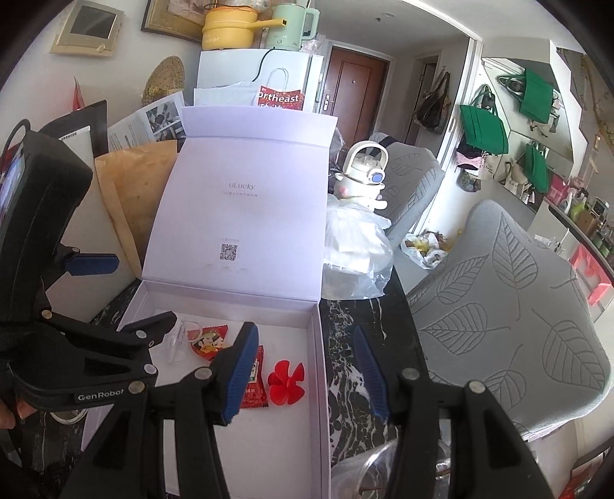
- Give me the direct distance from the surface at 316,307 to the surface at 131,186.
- About 30.2 centimeters apart.
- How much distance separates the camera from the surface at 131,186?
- I'd say 25.0 centimeters.
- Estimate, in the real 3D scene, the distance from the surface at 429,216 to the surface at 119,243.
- Somewhere around 213.5 centimeters.
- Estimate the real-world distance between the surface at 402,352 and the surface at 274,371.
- 18.6 centimeters
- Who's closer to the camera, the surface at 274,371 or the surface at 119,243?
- The surface at 274,371.
